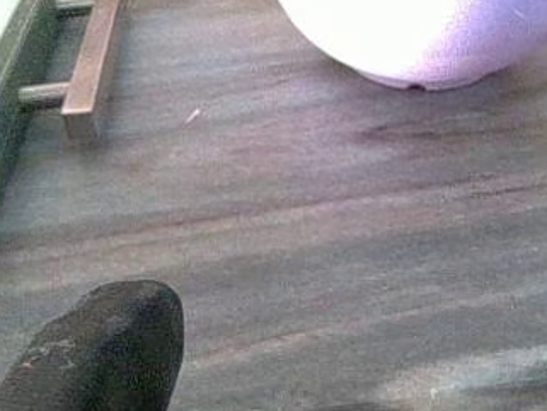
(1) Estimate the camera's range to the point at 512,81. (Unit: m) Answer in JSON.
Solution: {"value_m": 0.273}
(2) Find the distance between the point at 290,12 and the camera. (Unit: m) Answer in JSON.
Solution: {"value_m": 0.261}
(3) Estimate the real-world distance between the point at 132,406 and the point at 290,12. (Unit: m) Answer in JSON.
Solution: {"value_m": 0.207}
